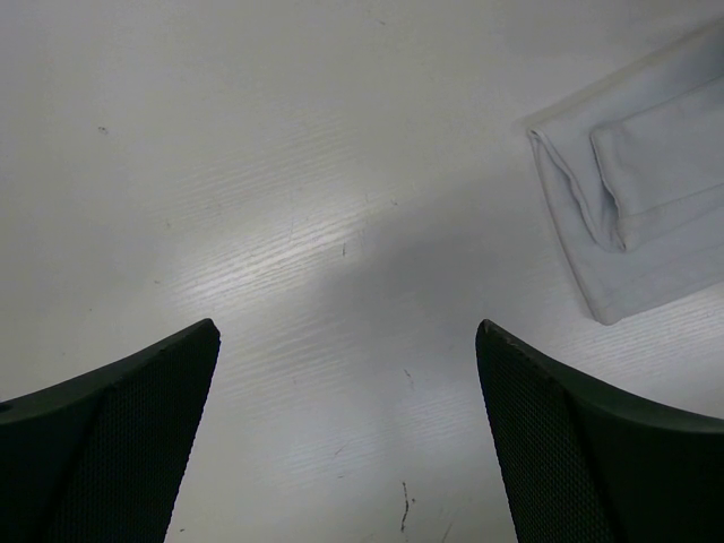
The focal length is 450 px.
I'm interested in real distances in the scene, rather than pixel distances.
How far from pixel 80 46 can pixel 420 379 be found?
342mm

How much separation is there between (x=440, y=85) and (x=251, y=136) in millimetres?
138

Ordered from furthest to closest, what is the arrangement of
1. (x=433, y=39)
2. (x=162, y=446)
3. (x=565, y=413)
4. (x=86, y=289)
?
(x=86, y=289) > (x=433, y=39) > (x=162, y=446) > (x=565, y=413)

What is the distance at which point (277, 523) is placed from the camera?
342 mm

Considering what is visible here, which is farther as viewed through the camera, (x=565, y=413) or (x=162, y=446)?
(x=162, y=446)

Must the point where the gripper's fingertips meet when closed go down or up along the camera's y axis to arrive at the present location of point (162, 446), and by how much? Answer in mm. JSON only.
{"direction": "down", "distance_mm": 25}

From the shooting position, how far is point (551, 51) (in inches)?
12.07

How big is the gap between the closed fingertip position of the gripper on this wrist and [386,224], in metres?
0.18

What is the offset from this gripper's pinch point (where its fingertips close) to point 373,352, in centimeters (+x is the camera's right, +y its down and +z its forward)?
(1.5, 4.0, 17.9)

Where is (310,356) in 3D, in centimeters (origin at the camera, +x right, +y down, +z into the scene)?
(-3.8, 6.0, 33.0)

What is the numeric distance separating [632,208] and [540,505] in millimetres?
286

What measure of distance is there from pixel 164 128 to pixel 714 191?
0.40 metres

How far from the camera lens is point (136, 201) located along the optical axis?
0.32m

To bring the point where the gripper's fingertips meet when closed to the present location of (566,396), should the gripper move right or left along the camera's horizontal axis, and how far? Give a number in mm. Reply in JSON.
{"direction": "right", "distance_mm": 45}

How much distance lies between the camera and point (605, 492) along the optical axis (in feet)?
0.22

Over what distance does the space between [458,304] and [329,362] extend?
104 mm

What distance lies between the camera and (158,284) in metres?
0.33

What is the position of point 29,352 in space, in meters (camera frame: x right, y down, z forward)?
(-0.252, 0.058, 0.333)

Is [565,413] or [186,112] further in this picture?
[186,112]

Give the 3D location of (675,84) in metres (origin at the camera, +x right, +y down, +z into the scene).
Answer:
(0.218, -0.133, 0.306)

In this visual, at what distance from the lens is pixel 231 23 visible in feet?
1.01

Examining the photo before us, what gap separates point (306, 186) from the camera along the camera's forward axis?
318 mm

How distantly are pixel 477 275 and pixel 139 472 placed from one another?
264 mm

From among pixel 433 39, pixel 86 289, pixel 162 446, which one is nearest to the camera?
pixel 162 446

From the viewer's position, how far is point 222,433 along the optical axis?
1.103 feet

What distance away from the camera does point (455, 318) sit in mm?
325

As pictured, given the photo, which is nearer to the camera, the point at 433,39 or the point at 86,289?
the point at 433,39
